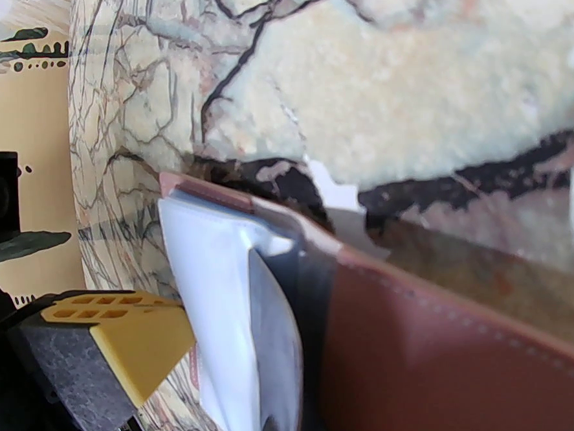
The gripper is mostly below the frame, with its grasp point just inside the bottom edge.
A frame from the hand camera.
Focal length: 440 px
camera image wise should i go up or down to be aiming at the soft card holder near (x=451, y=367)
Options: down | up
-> up
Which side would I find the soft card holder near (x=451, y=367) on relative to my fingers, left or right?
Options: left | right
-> right
